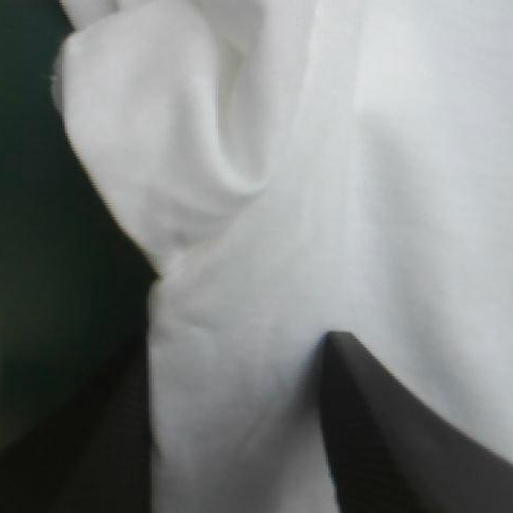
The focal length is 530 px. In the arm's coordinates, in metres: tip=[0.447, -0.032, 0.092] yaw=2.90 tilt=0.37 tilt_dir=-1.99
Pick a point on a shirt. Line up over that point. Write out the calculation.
Shirt: pixel (437, 159)
Going straight down, the gripper lands at: (247, 368)
Gap right in the image ≈ 0.049 m
Gap up in the image ≈ 0.047 m
Image right, in the arm's axes = (cos(yaw), sin(yaw)) = (cos(2.90), sin(2.90)) = (-0.971, 0.239)
Image up, in the arm's axes = (-sin(yaw), cos(yaw)) = (-0.239, -0.971)
Move = gap right · image right + gap up · image up = 0.049 · (-0.971, 0.239) + 0.047 · (-0.239, -0.971) = (-0.059, -0.034) m
New position = tip + move = (0.447, -0.032) + (-0.059, -0.034) = (0.388, -0.066) m
Length of the move = √((-0.059)² + (-0.034)²) = 0.068 m
Lined up before the move (within 0.02 m)? 0.068 ≥ 0.02, so no
